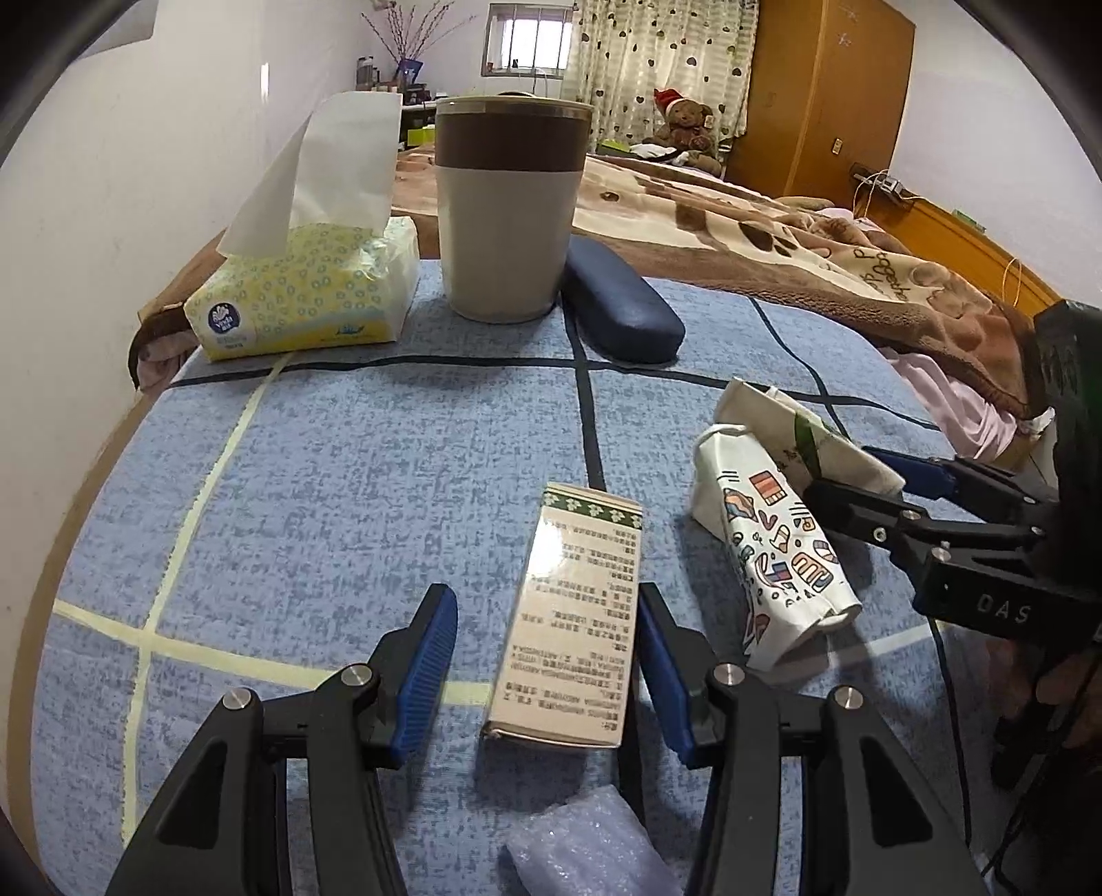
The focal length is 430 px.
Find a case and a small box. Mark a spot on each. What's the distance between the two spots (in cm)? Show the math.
Case: pixel (620, 311), depth ≈ 21.4 cm
Small box: pixel (576, 621), depth ≈ 9.7 cm
Gap across the image ≈ 13.0 cm
Depth gap = 21.4 − 9.7 = 11.7 cm
Straight-line distance = √(gap across the image² + depth gap²) = √(13.0² + 11.7²) = 17.5 cm
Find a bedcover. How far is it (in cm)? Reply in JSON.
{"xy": [345, 497], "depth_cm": 14.5}
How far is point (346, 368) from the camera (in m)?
0.194
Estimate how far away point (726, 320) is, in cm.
27.0
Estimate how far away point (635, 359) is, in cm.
21.6
